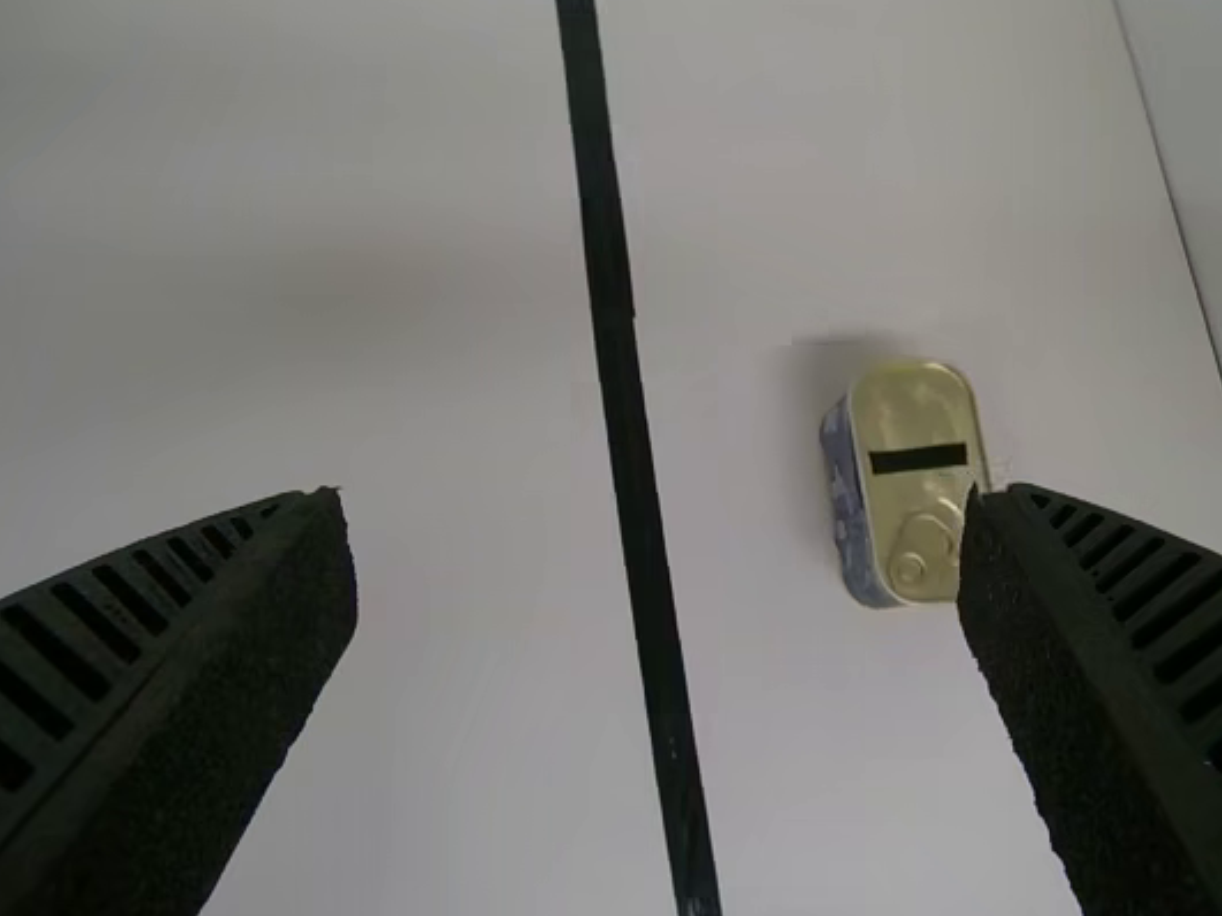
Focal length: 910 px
### I'd like to know the width of the tin at (914, 482). Answer in a sentence.
Side to side, the width of the tin at (914, 482) is about 66 mm.

### How long is the tin at (914, 482) at its longest point? Answer in a sentence.
Measured along its longest side, the tin at (914, 482) is about 100 mm.

### Depth to the tin at (914, 482), please. Answer in a sentence.
The distance from the camera to the tin at (914, 482) is 368 mm.

